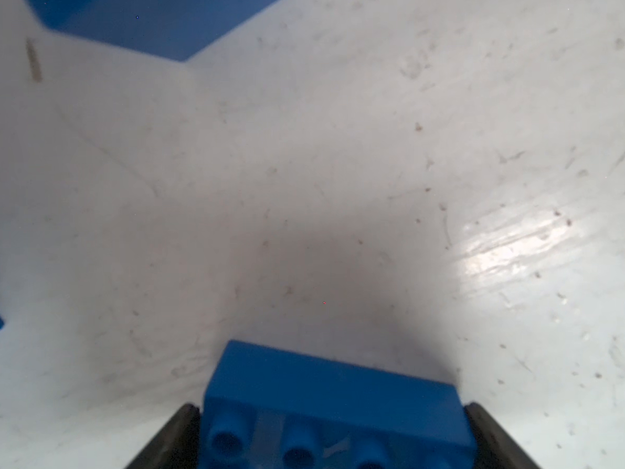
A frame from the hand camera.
greater camera distance (the point at x=72, y=462, the oblong blue brick @ x=334, y=438): point at x=72, y=462
estimated depth of the point at x=92, y=219 (m): 0.092
depth order the point at x=309, y=137 vs the point at x=156, y=358 - farther: point at x=156, y=358
viewer distance to the point at x=461, y=360 (m): 0.095
the point at x=549, y=171 depth (m): 0.078
measured depth of the point at x=38, y=78 (m): 0.082
distance from the oblong blue brick @ x=334, y=438 to the point at x=72, y=462 (m): 0.093
